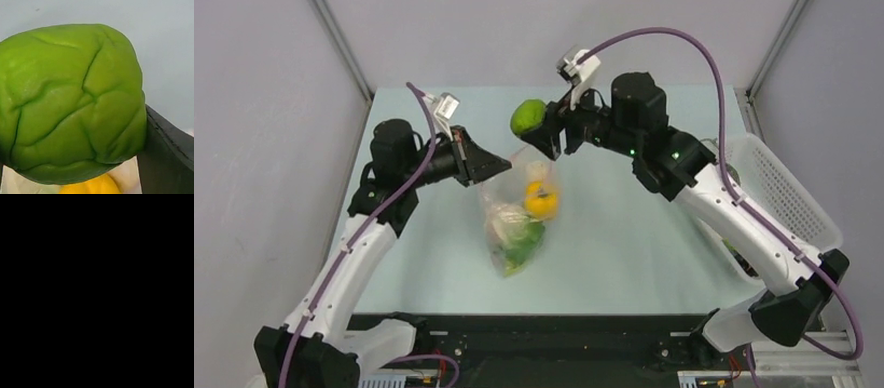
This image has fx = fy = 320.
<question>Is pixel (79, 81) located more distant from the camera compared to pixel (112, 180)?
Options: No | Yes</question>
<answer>No</answer>
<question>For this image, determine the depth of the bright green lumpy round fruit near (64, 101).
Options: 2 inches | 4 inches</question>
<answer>4 inches</answer>
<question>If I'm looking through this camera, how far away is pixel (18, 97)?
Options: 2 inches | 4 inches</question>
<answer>4 inches</answer>
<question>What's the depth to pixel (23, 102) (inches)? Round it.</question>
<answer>4 inches</answer>
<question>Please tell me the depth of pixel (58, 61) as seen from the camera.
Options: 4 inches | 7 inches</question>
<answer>4 inches</answer>
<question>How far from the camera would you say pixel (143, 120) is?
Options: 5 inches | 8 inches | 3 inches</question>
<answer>5 inches</answer>
